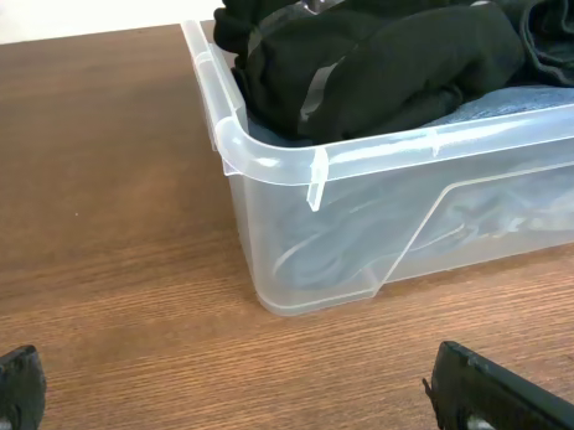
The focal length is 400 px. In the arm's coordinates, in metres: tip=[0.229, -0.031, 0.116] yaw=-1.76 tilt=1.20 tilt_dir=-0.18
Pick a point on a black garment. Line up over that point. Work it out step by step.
Black garment: pixel (360, 70)
Where the gripper would land: below the picture
Offset right in the picture ~ 0.059 m
Offset up in the picture ~ 0.156 m
Picture right, in the arm's axes = (cos(yaw), sin(yaw)) = (cos(-1.76), sin(-1.76)) = (-0.188, -0.982)
Picture up, in the arm's axes = (-sin(yaw), cos(yaw)) = (0.982, -0.188)
Move = offset right * picture right + offset up * picture up = 0.059 * (-0.188, -0.982) + 0.156 * (0.982, -0.188) = (0.142, -0.087) m
New position = tip + move = (0.229, -0.031) + (0.142, -0.087) = (0.371, -0.118) m
Distance to move = sqrt(0.142**2 + (-0.087)**2) = 0.167 m
Lined up to begin with (within 0.02 m)? 0.167 >= 0.02, so no
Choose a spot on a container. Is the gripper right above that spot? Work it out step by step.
Container: pixel (373, 211)
Where the gripper would land: below the picture
Offset right in the picture ~ 0.057 m
Offset up in the picture ~ 0.086 m
Picture right, in the arm's axes = (cos(yaw), sin(yaw)) = (cos(-1.76), sin(-1.76)) = (-0.188, -0.982)
Picture up, in the arm's axes = (-sin(yaw), cos(yaw)) = (0.982, -0.188)
Move = offset right * picture right + offset up * picture up = 0.057 * (-0.188, -0.982) + 0.086 * (0.982, -0.188) = (0.074, -0.072) m
New position = tip + move = (0.229, -0.031) + (0.074, -0.072) = (0.303, -0.103) m
Distance to move = sqrt(0.074**2 + (-0.072)**2) = 0.103 m
Lined up (within 0.02 m)? 0.103 >= 0.02, so no
